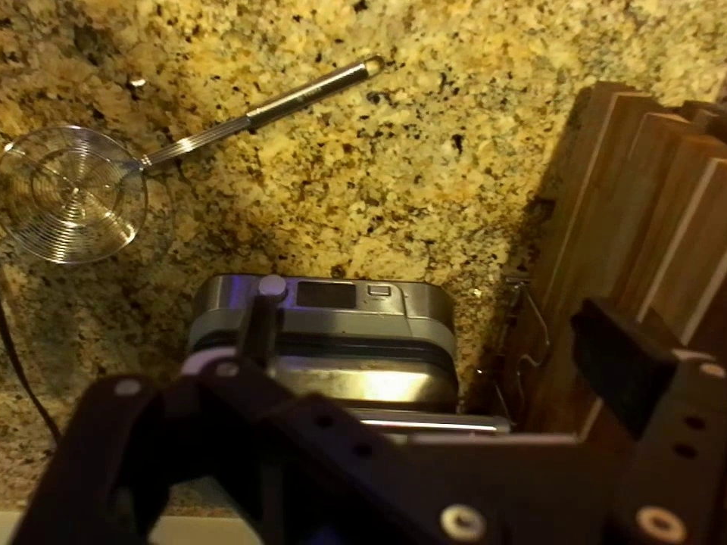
Need depth of the point at (662, 135) from the camera. Report lengths in millimeters. No need to be exact. Answer in JSON.
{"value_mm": 415}
I'd like the distance from the camera to the point at (262, 316). Report lengths in millimeters. No need to be exact. Answer in JSON.
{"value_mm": 143}
The point at (453, 386) from the waffle-maker-like appliance near (330, 325), distance, in millimeters? No need to be exact. Answer in JSON.
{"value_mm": 144}
What's the camera depth reading for the waffle-maker-like appliance near (330, 325), in millimeters? No need to be exact. Answer in JSON.
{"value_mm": 587}
The point at (465, 442): less than 160 mm from camera? Answer in JSON.
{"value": true}
Can you tell if the point at (717, 28) is closer to the camera than the point at (10, 495)? Answer in JSON.
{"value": true}
Estimate how far from the lens the point at (453, 386) is. Report lengths in millimeters. No need to be exact. Answer in JSON.
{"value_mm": 592}
Give me the depth of the point at (305, 196). Report lengths in millimeters. No need to be exact. Answer in JSON.
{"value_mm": 589}
